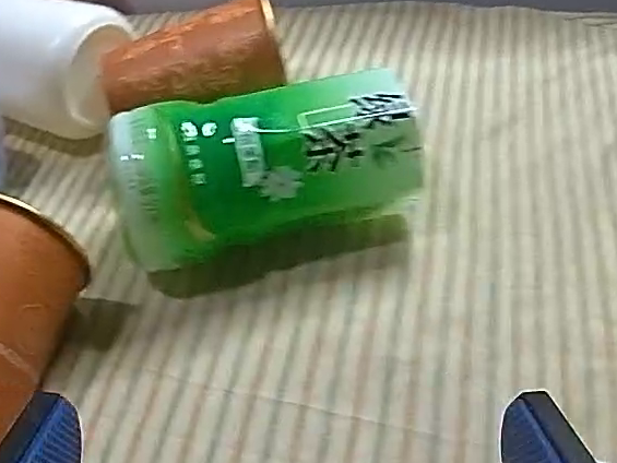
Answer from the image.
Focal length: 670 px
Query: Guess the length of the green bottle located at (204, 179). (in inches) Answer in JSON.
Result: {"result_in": 4.6}
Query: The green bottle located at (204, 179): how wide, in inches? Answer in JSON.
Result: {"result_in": 2.1}
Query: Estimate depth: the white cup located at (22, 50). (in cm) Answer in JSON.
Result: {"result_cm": 31.3}
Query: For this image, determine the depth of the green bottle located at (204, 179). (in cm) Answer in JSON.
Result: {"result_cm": 24.0}
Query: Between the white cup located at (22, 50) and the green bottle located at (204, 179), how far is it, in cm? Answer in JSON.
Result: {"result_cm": 14.6}
